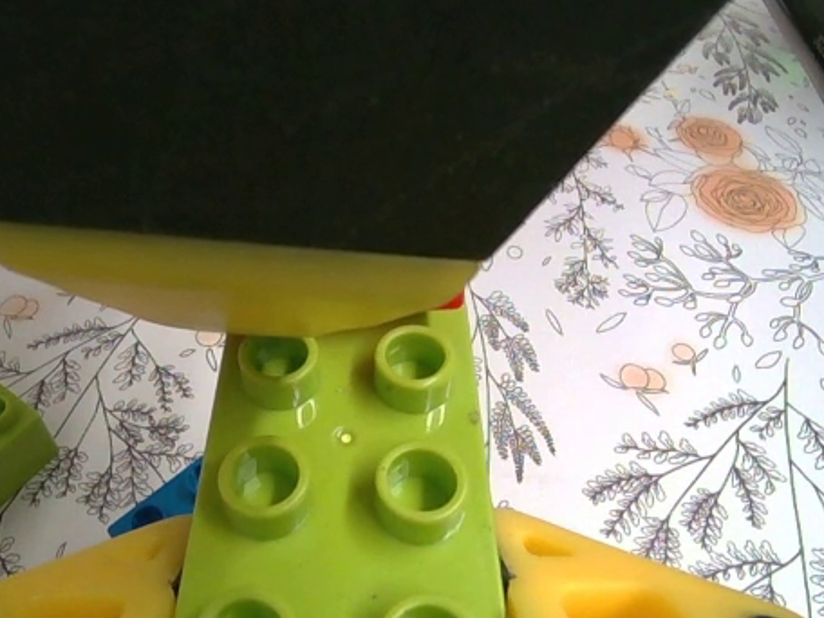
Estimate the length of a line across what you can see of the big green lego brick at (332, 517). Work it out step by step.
True span ≈ 3.1 cm
Opposite edges: (194, 517), (492, 517)
Span in the image = 492 - 194 = 298 px
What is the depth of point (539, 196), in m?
0.05
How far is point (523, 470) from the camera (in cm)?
19.3
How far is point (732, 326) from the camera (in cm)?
22.7
